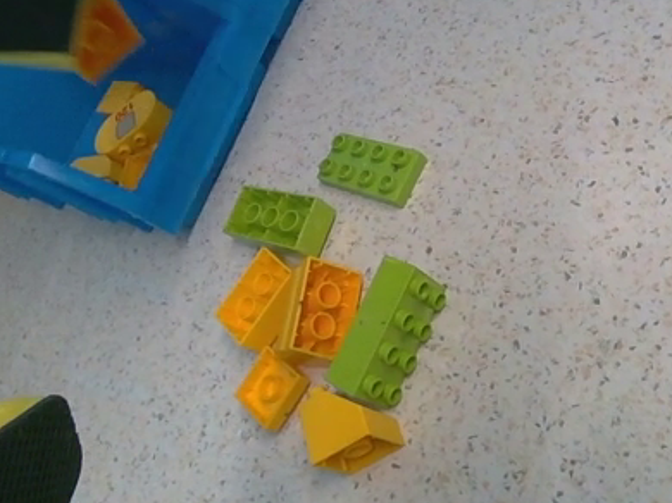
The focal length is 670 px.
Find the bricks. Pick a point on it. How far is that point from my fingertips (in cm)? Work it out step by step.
Where the fingertips would meet: pixel (395, 436), depth ≈ 9.3 cm
Bricks: pixel (386, 328), depth ≈ 29.8 cm
Ahead = object depth - fingertip depth = 29.8 - 9.3 = 20.5 cm
Right of the fingertips ≈ -0.1 cm
Down from the fingertips ≈ 2.7 cm
Straight-line distance = √(ahead² + right² + down²) = √(20.5² + (-0.1)² + 2.7²) = 20.7 cm
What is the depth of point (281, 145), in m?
0.444
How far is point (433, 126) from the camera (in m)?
0.379
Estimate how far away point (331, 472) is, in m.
0.316
